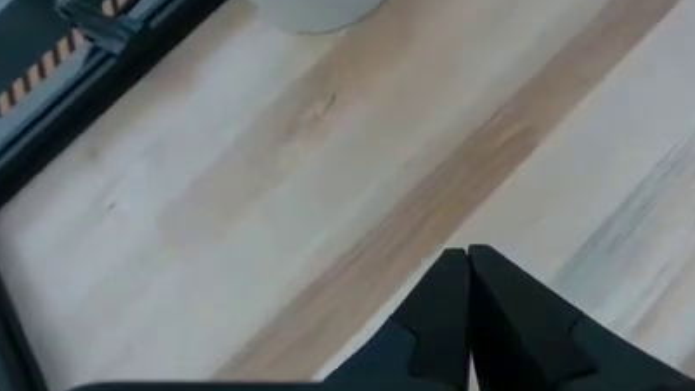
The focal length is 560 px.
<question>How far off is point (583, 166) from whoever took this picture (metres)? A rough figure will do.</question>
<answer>0.23 metres</answer>
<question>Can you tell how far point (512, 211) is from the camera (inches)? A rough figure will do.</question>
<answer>9 inches</answer>
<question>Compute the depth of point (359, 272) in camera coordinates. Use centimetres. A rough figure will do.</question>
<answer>25 centimetres</answer>
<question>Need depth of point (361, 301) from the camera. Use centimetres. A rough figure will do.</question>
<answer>25 centimetres</answer>
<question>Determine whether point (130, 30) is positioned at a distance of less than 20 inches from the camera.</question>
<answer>yes</answer>
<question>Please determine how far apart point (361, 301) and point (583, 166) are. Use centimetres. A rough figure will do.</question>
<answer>11 centimetres</answer>
